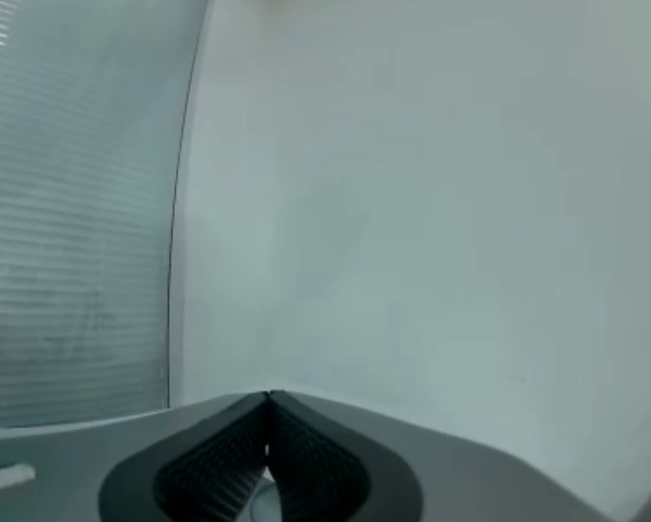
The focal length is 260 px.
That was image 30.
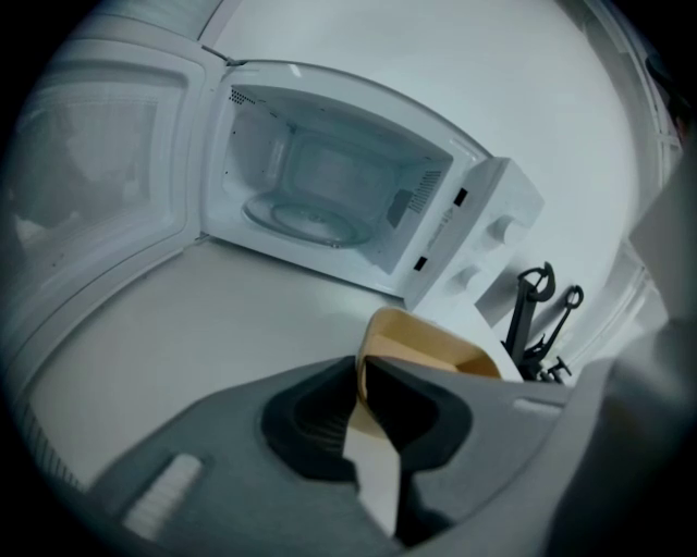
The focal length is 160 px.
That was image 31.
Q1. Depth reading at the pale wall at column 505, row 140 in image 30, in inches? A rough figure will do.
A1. 19 in.

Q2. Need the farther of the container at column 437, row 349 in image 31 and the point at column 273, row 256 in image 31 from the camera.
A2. The point at column 273, row 256 in image 31.

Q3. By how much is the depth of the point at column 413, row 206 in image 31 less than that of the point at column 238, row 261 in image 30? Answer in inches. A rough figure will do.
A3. 16 in.

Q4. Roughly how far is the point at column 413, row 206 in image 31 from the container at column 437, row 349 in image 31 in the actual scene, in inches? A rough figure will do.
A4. 8 in.

